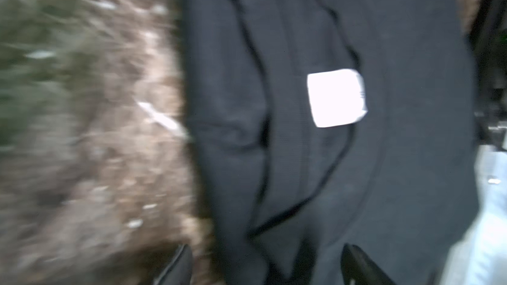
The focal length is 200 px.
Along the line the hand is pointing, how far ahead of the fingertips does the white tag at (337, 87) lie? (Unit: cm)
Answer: Still 5.5 cm.
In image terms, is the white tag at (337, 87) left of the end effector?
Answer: no
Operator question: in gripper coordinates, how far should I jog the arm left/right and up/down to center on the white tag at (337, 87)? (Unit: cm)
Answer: Move the gripper 4.1 cm to the right and 6.0 cm up.
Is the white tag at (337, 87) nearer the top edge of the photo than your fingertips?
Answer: Yes.
